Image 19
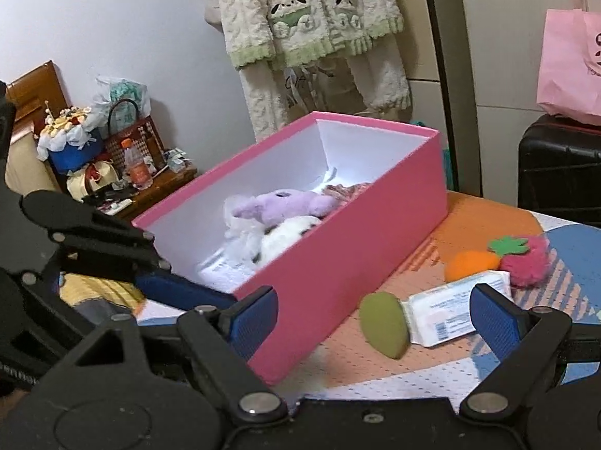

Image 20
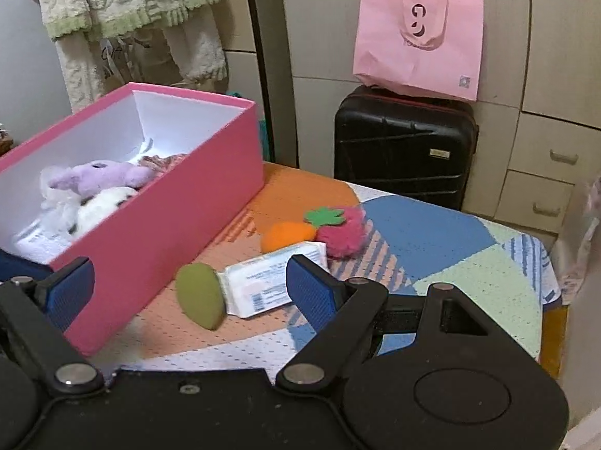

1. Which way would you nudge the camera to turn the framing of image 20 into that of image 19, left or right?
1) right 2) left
2
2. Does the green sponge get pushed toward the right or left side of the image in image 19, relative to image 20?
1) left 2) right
2
